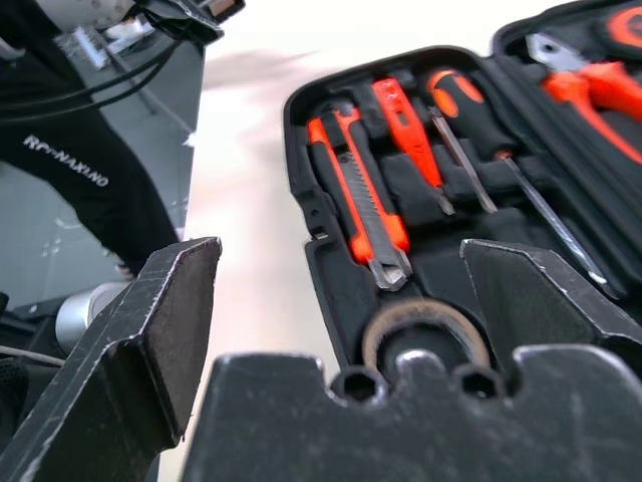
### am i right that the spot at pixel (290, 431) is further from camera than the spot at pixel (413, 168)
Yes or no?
No.

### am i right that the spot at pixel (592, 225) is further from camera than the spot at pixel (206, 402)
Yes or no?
Yes.

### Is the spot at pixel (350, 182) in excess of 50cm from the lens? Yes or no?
No.

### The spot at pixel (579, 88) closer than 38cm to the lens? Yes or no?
Yes.

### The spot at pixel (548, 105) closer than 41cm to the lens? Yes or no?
Yes.

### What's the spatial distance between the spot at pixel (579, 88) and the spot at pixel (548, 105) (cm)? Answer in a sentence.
It comes to 2.4cm.

